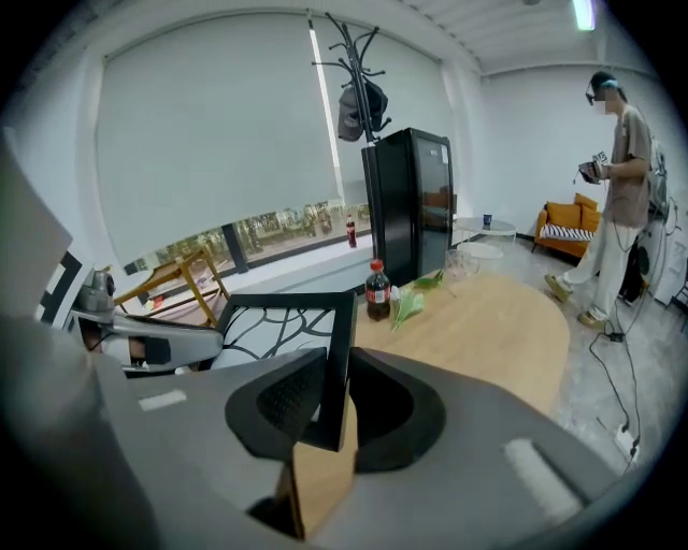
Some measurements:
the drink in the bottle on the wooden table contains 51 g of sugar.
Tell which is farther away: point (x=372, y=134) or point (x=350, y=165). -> Point (x=350, y=165).
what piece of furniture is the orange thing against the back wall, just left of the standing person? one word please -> sofa
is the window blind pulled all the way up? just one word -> no
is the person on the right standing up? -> yes, the person on the right is standing.
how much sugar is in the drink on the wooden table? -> it contains 51 g of sugar.
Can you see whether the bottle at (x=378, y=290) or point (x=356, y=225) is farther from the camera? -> Point (x=356, y=225).
